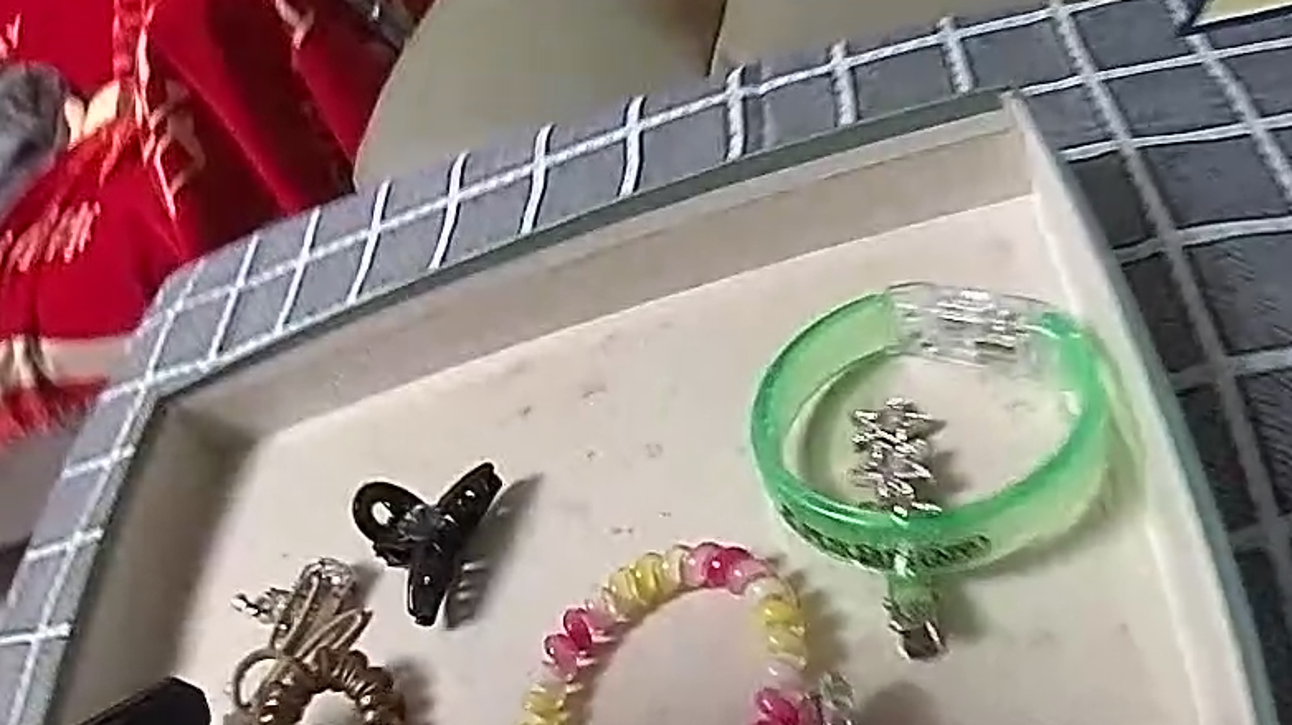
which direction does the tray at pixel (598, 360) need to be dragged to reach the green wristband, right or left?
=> Right.
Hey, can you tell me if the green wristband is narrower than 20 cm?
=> Yes.
